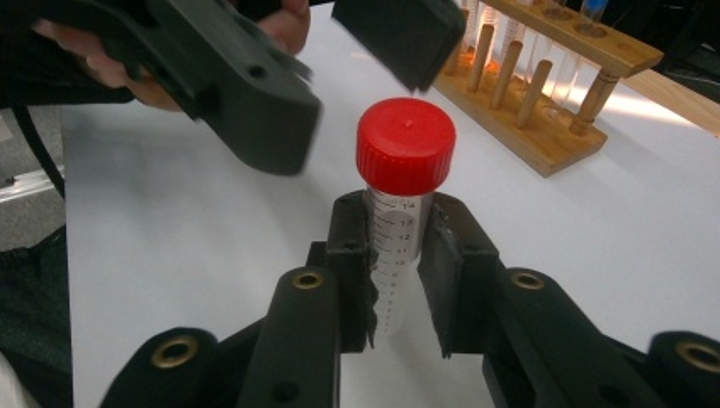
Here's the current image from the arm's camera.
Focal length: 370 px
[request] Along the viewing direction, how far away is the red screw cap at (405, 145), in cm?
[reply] 6.2 centimeters
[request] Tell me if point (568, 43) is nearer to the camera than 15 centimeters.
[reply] no
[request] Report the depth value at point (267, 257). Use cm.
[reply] 23.5 centimeters
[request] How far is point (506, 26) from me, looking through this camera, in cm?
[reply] 31.9 centimeters
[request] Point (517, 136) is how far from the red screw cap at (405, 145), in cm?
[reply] 26.4 centimeters
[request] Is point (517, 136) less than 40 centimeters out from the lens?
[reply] yes
